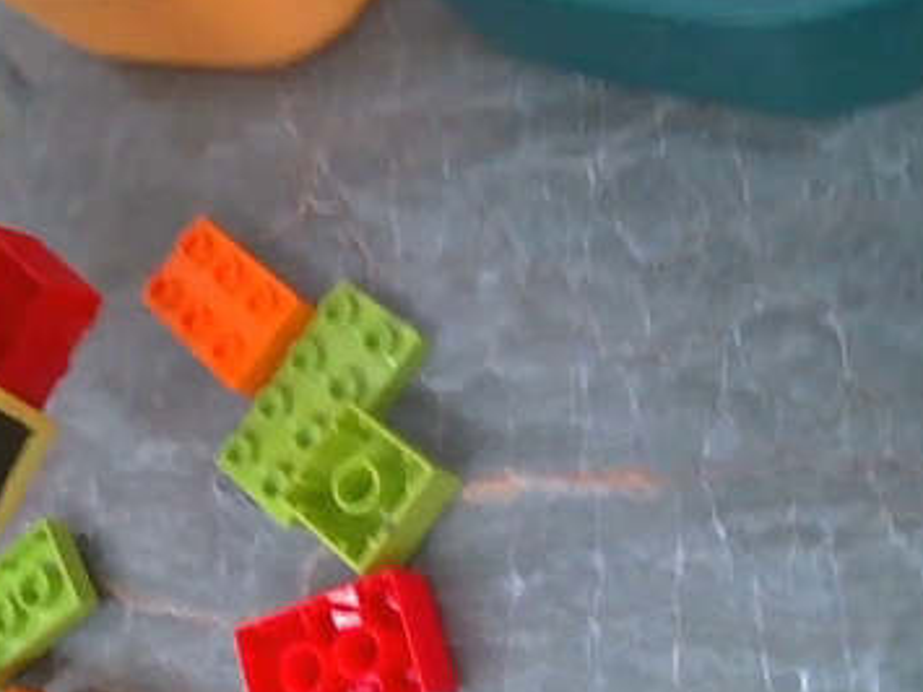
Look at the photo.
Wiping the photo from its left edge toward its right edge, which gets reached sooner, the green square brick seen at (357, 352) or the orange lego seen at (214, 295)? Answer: the orange lego
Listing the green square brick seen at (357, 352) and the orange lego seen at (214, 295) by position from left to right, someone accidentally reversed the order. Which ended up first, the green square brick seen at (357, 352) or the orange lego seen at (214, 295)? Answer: the green square brick
